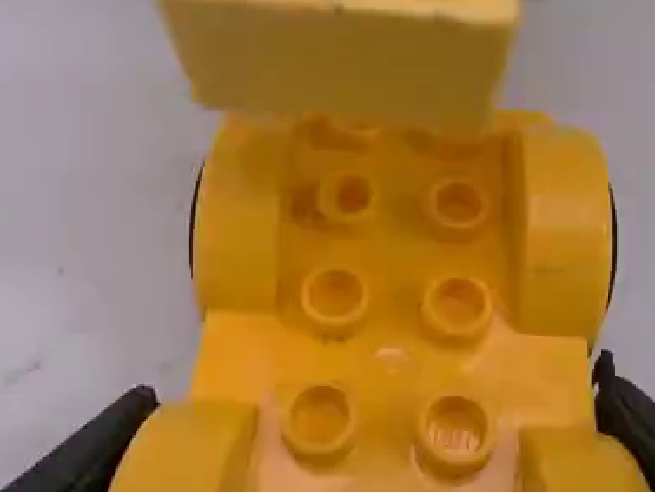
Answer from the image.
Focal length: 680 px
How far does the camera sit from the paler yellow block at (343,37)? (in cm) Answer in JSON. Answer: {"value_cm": 5.9}
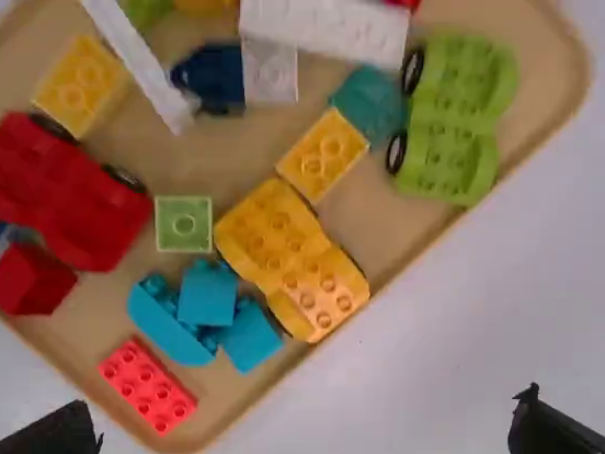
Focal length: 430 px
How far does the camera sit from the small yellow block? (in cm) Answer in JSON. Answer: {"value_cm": 24.8}
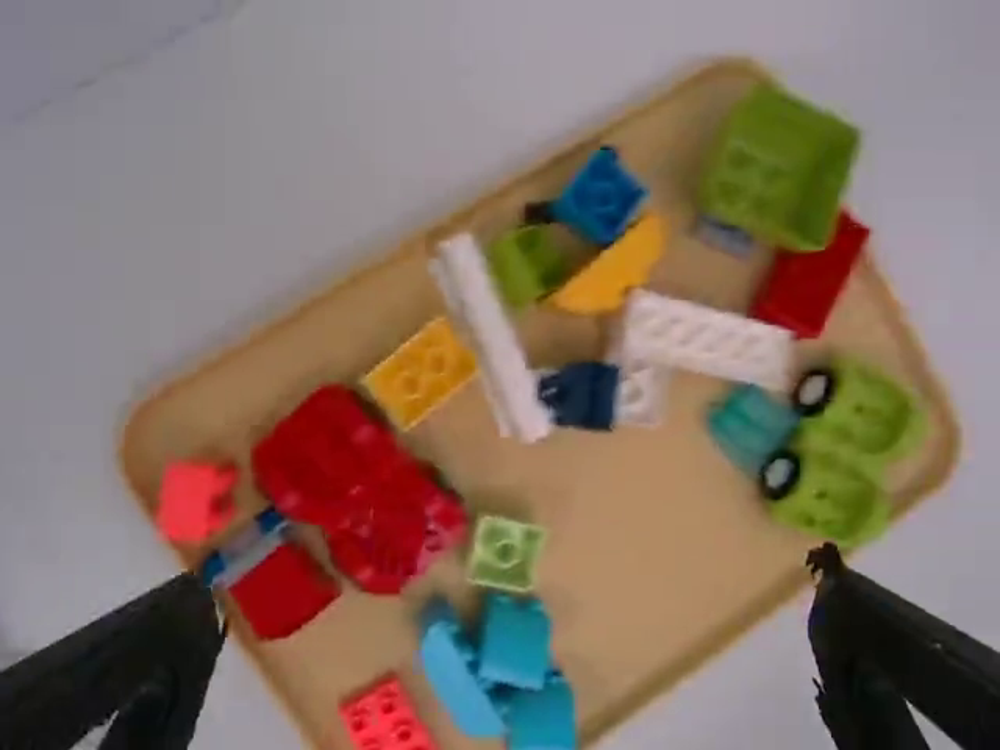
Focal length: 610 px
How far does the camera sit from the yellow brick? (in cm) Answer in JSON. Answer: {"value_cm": 28.3}
